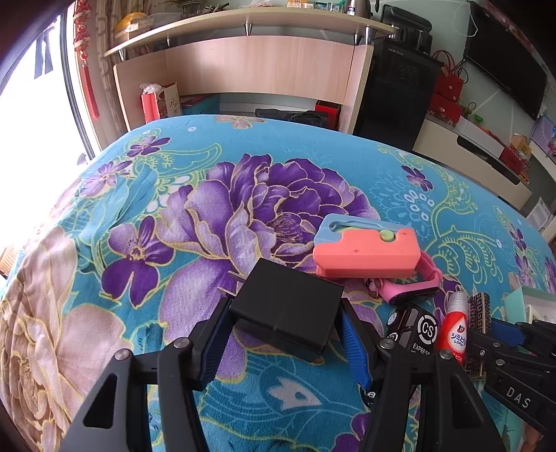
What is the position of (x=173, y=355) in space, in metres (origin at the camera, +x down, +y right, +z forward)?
(0.042, -0.041, 0.065)

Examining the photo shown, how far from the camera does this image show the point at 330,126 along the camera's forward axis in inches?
44.33

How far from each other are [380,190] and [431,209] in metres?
0.066

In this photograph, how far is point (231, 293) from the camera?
13.1cm

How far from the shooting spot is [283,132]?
0.851ft

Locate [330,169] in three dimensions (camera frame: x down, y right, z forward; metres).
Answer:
(-0.082, 0.052, 0.215)

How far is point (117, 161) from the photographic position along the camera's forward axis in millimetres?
211

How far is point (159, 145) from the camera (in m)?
0.233

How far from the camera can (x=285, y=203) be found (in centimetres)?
18.1

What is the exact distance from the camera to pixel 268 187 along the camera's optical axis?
19.0 centimetres

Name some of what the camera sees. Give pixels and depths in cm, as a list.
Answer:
- wooden desk (261, 66): 91.2 cm
- pink watch (410, 289): 12.1 cm
- black plug adapter (287, 309): 10.0 cm

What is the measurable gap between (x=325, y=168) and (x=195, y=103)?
1.301 meters

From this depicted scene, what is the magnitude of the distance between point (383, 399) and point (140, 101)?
56.60 inches

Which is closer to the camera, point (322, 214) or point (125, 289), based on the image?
point (125, 289)

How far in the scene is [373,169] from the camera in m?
0.222

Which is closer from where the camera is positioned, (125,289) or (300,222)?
(125,289)

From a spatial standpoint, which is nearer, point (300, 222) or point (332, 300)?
point (332, 300)

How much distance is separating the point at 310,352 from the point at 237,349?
0.043 m
